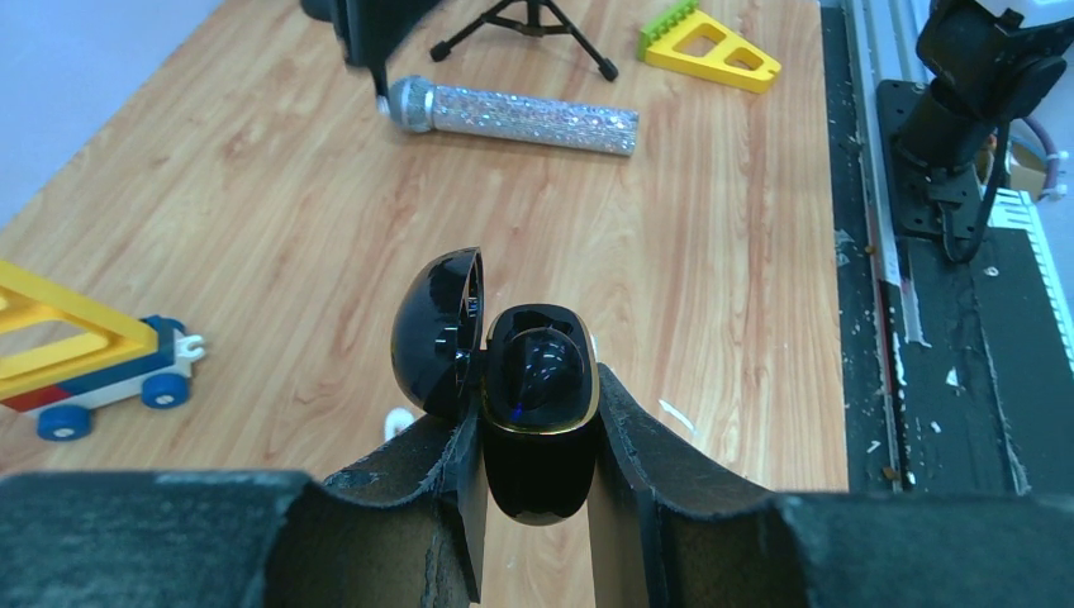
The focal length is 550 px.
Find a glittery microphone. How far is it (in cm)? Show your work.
Pixel: (431, 107)
Endpoints: (389, 101), (636, 128)
Span in the image = √((636 − 389)² + (128 − 101)²) = 248 px
Real span ≈ 22.3 cm
Distance = focal length × real span / span in the image = 550 × 22.3 / 248 = 49.5 cm
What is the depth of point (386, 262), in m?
0.447
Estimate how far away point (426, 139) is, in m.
0.522
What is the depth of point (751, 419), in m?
0.371
